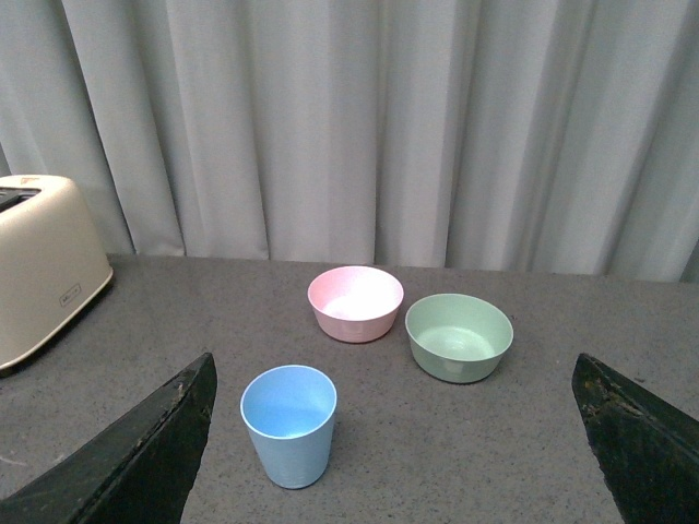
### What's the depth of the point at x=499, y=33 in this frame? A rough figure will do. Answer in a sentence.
The depth is 543 mm.

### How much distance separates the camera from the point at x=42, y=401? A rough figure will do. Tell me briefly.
Roughly 458 mm.

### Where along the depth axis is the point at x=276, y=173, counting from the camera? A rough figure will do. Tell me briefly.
Maybe 641 mm.

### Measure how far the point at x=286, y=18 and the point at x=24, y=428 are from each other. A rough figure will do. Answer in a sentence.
I'd say 533 mm.

